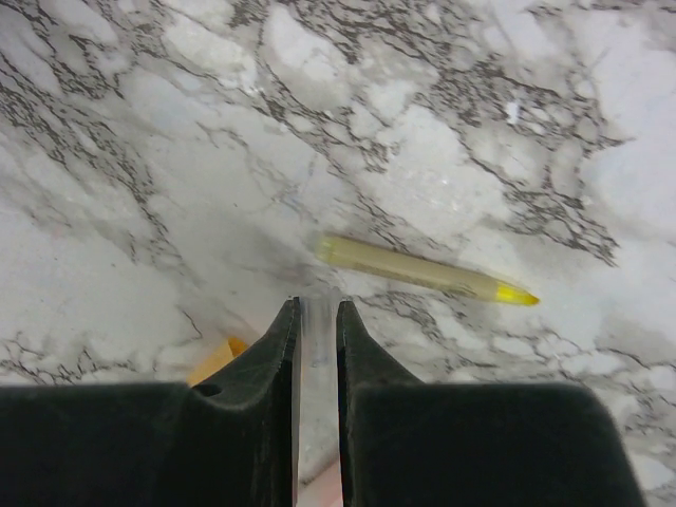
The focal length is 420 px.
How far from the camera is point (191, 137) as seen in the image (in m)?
0.151

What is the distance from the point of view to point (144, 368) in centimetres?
17.8

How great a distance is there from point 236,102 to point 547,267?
6.02 inches

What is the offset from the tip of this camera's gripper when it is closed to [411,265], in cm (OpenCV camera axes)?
(3.5, -1.6, 2.3)

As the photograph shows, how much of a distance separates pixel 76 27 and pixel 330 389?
0.172 metres

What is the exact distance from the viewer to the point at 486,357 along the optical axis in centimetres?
20.2

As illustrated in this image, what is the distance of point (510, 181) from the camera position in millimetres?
175

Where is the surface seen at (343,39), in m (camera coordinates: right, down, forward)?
(0.001, -0.078, 0.148)

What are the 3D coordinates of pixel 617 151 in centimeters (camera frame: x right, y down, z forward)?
(12.0, -4.6, 17.8)

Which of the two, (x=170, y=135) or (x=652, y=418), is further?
(x=652, y=418)

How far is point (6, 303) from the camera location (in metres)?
0.160

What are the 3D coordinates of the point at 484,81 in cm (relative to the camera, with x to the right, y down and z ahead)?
(5.6, -6.8, 16.0)

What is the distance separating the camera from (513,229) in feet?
0.598

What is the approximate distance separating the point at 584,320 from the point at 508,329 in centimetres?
4.1

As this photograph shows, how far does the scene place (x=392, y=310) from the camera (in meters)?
0.186

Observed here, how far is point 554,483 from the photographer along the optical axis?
30mm

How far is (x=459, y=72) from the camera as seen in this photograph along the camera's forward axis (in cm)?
15.8

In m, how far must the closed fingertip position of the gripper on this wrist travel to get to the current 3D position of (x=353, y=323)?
0.033

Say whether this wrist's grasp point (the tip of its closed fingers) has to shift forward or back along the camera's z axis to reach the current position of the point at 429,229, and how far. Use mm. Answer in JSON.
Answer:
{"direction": "forward", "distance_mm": 27}

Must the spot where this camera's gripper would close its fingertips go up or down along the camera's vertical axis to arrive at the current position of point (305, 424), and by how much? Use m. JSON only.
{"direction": "down", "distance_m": 0.061}

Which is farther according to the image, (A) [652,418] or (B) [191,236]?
(A) [652,418]

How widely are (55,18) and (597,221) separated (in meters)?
0.226

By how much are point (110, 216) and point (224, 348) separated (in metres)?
0.069

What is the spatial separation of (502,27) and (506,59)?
0.011 meters
